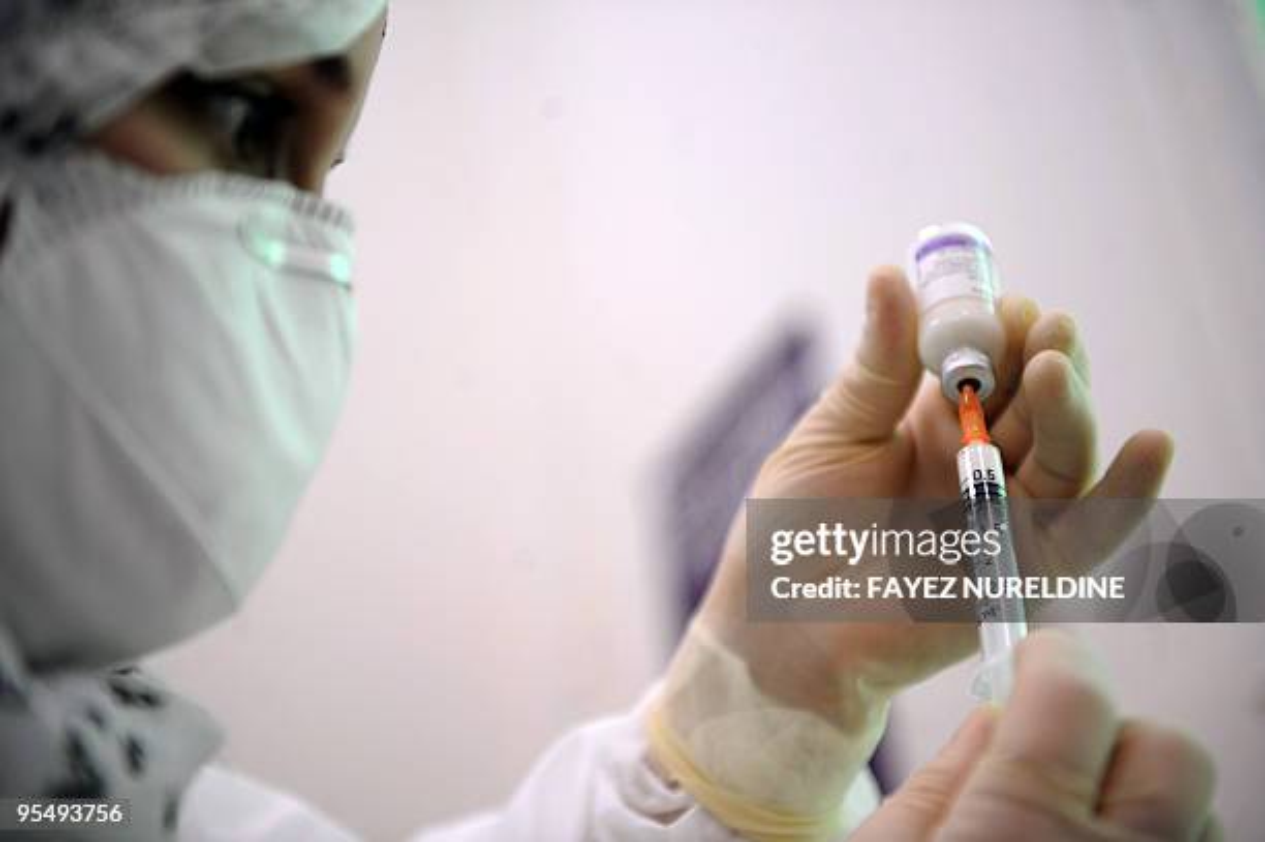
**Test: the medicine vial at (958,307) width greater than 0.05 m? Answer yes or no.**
no

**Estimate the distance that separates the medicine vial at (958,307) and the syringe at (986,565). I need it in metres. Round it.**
0.08 m

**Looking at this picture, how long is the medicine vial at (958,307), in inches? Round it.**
2 in

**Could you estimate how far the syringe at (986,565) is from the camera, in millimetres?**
325 mm

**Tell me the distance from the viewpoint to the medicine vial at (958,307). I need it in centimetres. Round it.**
35 cm

